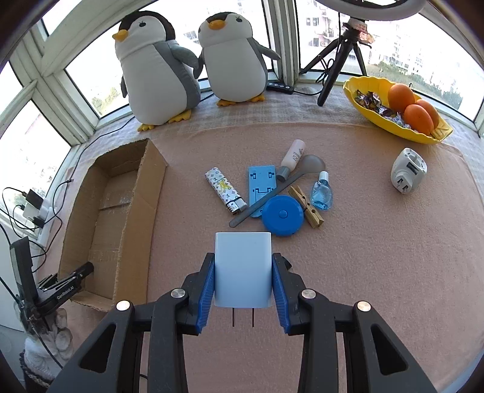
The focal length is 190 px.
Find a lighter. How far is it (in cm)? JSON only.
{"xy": [225, 190], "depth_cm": 25.1}
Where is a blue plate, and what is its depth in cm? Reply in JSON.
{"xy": [261, 189], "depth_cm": 24.7}
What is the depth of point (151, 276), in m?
0.22
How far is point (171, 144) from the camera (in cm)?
33.8
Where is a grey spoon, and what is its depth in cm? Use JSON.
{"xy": [281, 184], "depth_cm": 24.2}
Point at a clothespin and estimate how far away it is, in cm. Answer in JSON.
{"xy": [305, 206], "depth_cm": 21.7}
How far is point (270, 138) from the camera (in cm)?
29.4
